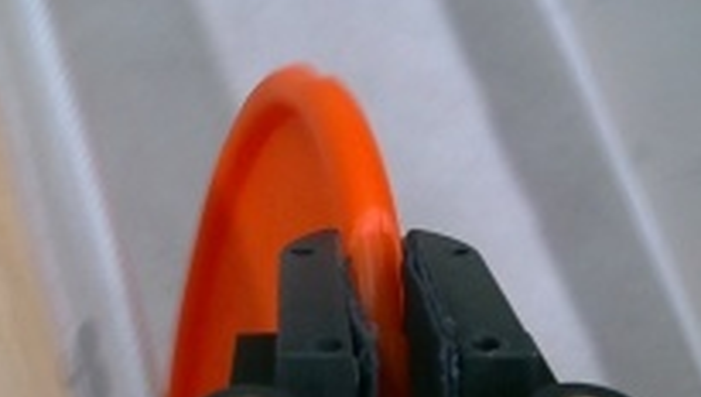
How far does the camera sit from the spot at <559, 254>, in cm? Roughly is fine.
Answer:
roughly 36 cm
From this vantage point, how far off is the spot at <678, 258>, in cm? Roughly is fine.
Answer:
roughly 36 cm
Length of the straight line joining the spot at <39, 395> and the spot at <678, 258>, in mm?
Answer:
roughly 295 mm
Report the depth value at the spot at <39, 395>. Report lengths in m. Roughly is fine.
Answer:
roughly 0.27 m
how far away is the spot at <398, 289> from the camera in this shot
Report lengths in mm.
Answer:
roughly 109 mm
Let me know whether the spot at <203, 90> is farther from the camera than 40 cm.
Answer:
no
